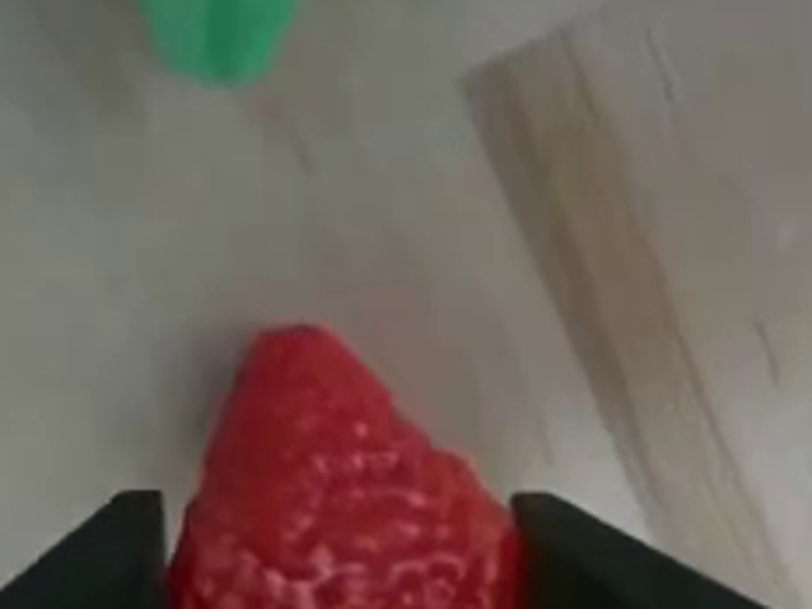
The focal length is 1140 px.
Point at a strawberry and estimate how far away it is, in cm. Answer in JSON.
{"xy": [344, 572], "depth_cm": 8.6}
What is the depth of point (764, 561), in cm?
11.4
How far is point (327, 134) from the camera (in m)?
0.096
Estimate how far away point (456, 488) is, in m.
0.092
